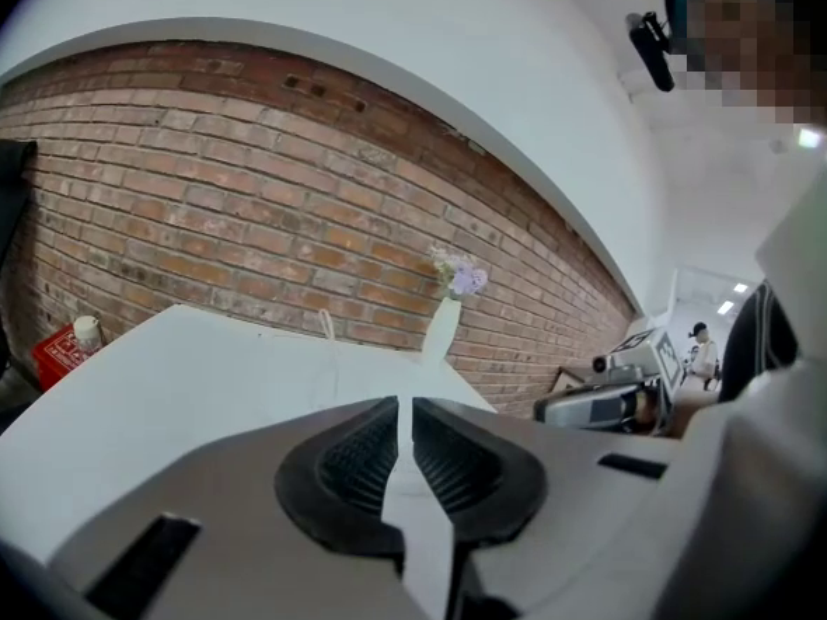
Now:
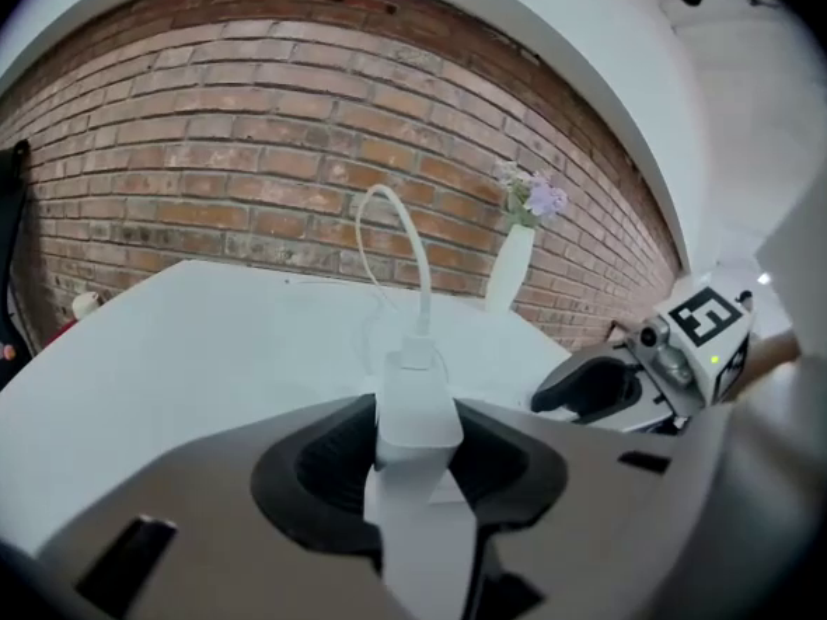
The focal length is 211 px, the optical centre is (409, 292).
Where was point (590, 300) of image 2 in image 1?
[532, 351]
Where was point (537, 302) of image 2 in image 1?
[476, 355]
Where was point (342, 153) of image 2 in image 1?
[310, 236]
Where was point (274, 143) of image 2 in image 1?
[256, 222]
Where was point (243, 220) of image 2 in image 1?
[227, 280]
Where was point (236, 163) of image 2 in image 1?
[225, 233]
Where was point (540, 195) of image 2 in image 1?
[461, 278]
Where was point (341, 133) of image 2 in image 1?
[310, 220]
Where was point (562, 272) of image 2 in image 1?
[499, 329]
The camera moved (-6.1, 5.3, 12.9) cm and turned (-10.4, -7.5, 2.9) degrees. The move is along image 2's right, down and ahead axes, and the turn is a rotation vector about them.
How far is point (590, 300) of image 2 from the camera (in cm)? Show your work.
Same point in image 1: (532, 351)
Lens distortion: too large to triangulate
Depth by eye ≈ 76.6 cm
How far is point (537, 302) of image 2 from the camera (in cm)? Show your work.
Same point in image 1: (476, 355)
Lens distortion: too large to triangulate
Depth by eye ≈ 65.9 cm
